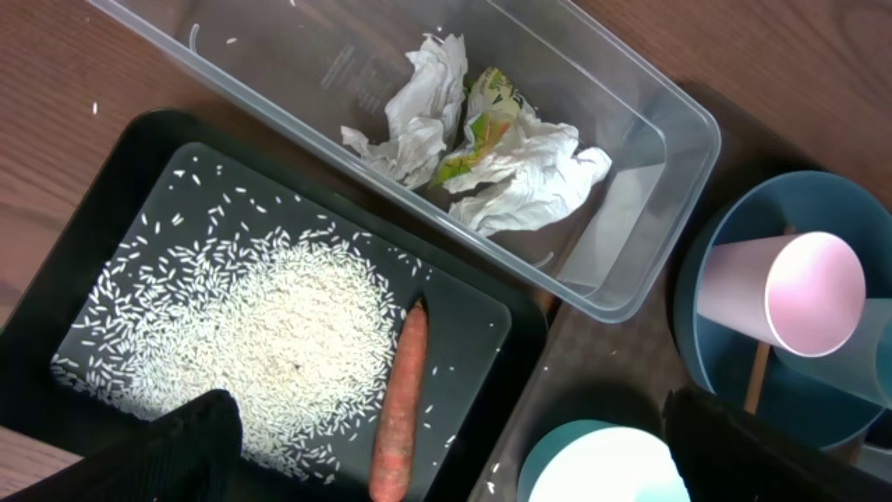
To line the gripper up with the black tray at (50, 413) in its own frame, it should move 22.6 centimeters left and 12.3 centimeters down.
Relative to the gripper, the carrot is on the left.
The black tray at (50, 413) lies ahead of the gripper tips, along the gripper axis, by 11.7 centimeters.
